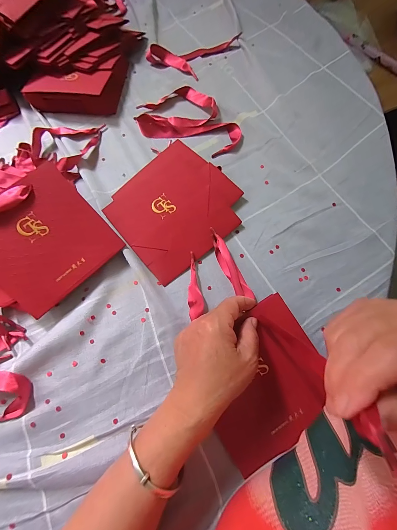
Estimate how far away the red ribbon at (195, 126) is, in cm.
40.3
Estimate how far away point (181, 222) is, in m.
0.323
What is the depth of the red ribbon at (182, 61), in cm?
44.5
